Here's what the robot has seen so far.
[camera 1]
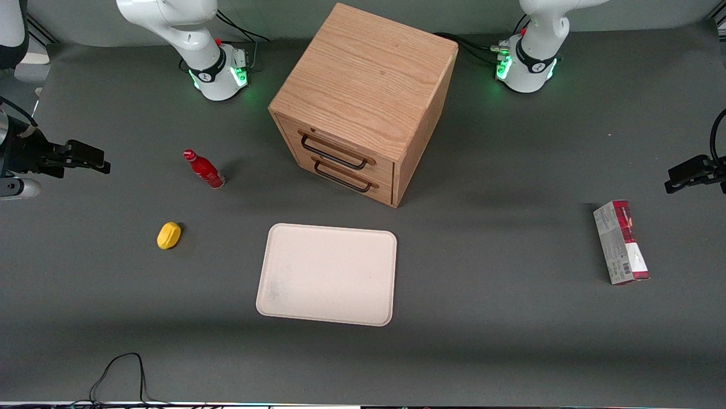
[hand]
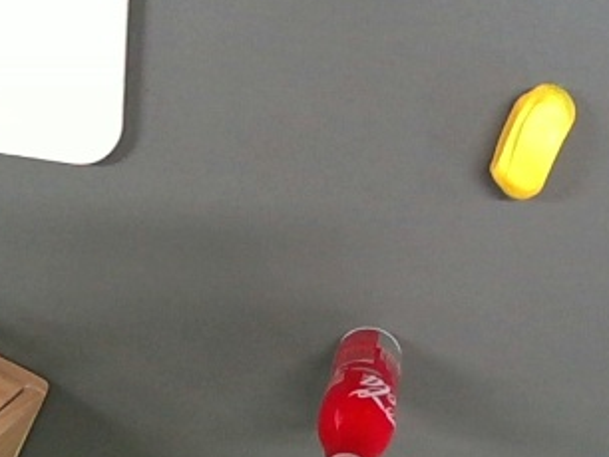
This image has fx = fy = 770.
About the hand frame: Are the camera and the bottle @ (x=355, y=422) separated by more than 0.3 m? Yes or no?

Yes.

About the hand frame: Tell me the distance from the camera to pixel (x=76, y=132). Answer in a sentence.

It's 0.597 m away.

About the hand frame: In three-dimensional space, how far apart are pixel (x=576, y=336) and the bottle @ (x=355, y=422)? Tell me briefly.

~0.211 m

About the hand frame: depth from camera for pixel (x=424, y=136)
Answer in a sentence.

Pixel (x=424, y=136) sits about 0.563 m away.

